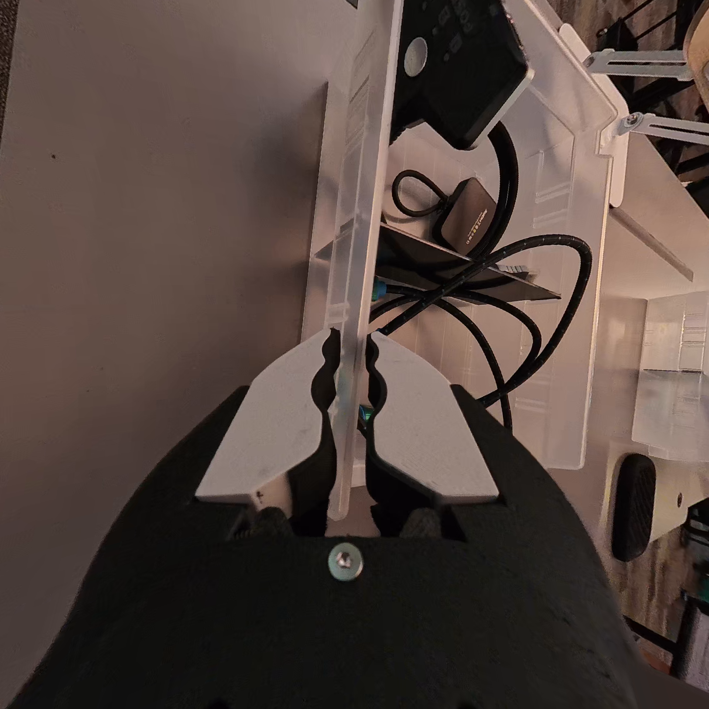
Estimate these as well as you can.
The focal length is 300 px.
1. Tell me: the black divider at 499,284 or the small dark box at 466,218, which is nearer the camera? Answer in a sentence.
In the comparison between the black divider at 499,284 and the small dark box at 466,218, the closer to the camera is the black divider.
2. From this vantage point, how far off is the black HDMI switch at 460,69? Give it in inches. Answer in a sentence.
Along the camera's viewing axis, the black HDMI switch at 460,69 is 5.4 in out.
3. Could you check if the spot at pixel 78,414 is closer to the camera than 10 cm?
no
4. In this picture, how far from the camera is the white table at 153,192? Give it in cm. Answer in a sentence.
The distance from the camera to the white table at 153,192 is 16.7 cm.
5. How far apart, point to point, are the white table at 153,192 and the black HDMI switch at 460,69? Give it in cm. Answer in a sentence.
A straight line from the white table at 153,192 to the black HDMI switch at 460,69 would be 17.0 cm long.
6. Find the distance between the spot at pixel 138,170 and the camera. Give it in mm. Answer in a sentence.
Seen from the camera, the spot at pixel 138,170 lies at a depth of 163 mm.
